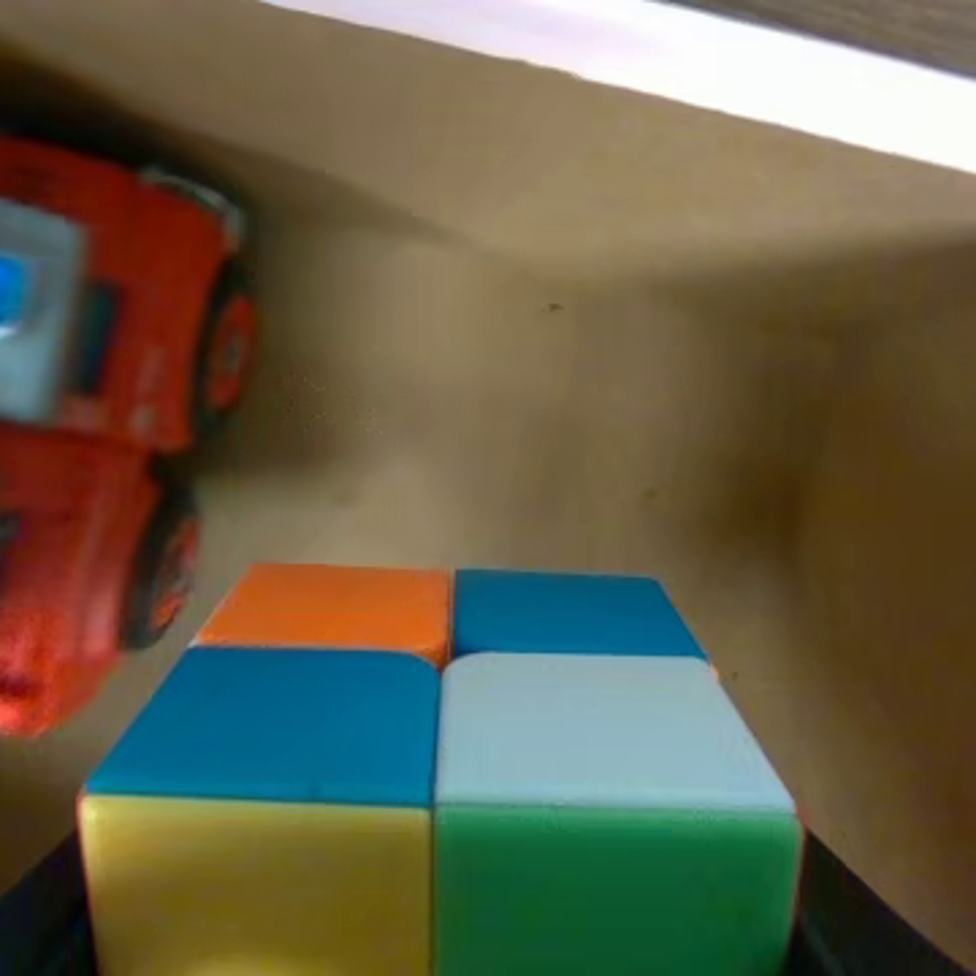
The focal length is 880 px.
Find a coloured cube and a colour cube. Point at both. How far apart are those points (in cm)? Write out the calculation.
Coloured cube: pixel (353, 608), depth ≈ 9.4 cm
Colour cube: pixel (378, 809), depth ≈ 6.2 cm
Gap in the image plane ≈ 1.0 cm
Depth gap = 9.4 − 6.2 = 3.2 cm
Total distance = √(gap in the image plane² + depth gap²) = √(1.0² + 3.2²) = 3.4 cm
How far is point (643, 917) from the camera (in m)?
0.063
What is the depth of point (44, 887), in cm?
6.5
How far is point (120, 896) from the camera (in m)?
0.064
